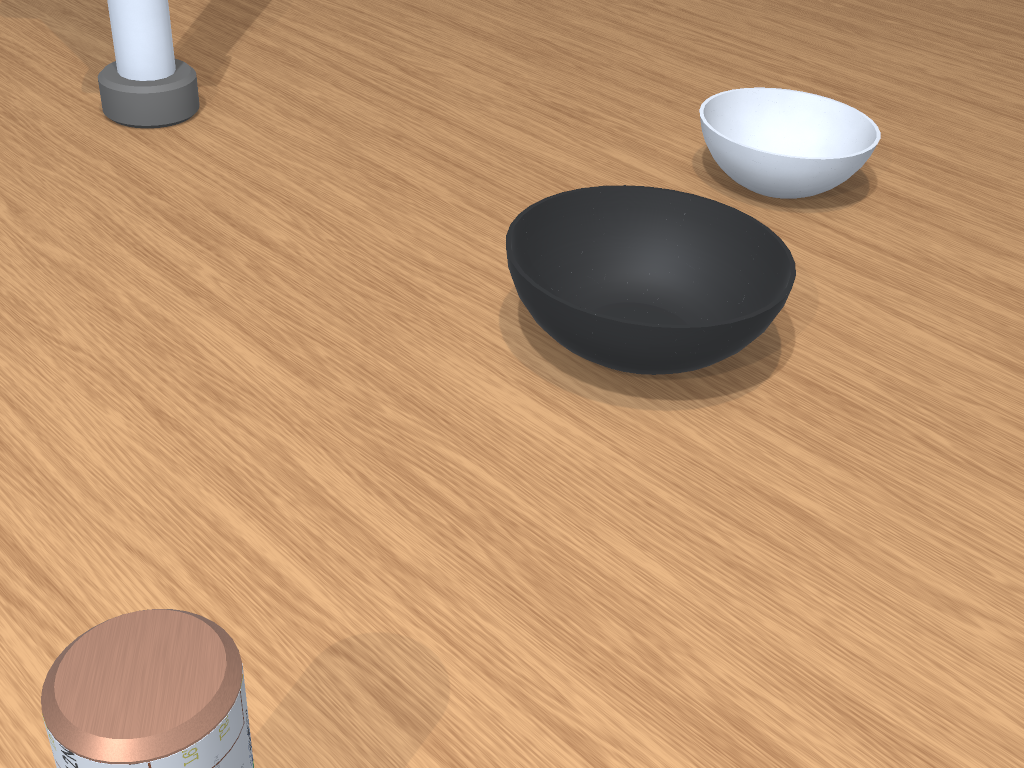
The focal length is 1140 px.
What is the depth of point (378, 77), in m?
1.040
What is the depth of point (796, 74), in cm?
111.4
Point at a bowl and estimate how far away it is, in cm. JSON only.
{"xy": [647, 276], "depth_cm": 74.9}
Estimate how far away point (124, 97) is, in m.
0.901
